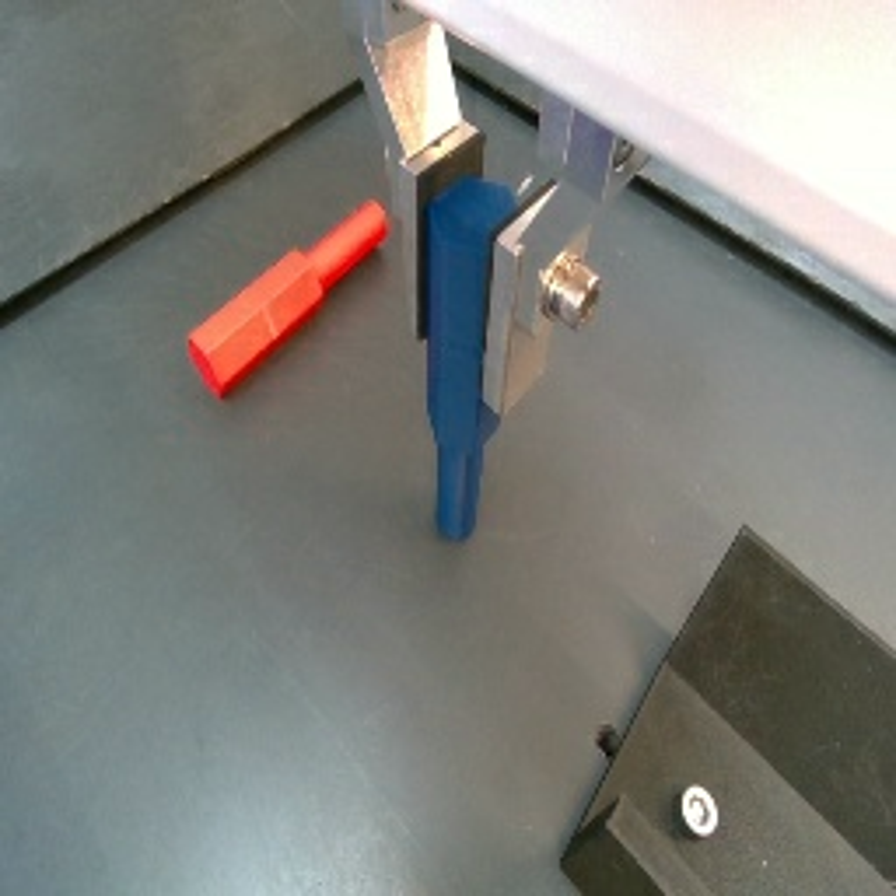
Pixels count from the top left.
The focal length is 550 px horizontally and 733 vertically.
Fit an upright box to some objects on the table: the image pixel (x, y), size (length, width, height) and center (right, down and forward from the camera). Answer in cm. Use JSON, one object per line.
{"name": "red plastic peg", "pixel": [278, 302], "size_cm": [10.0, 1.9, 2.0], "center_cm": [-6.5, -5.0, 23.9]}

